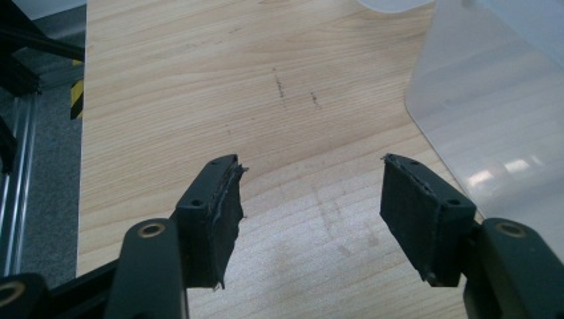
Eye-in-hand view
depth from camera for the spot at pixel (519, 114)
[A] 11.1 cm
[B] 117.9 cm
[C] 24.4 cm
[D] 53.6 cm
Answer: [A]
depth from camera for the wooden desk at (200, 80)
[A] 216.5 cm
[B] 22.2 cm
[C] 101.4 cm
[D] 47.5 cm
Answer: [B]
depth from camera for the spot at pixel (125, 61)
[A] 210.4 cm
[B] 49.7 cm
[C] 102.3 cm
[D] 24.2 cm
Answer: [D]
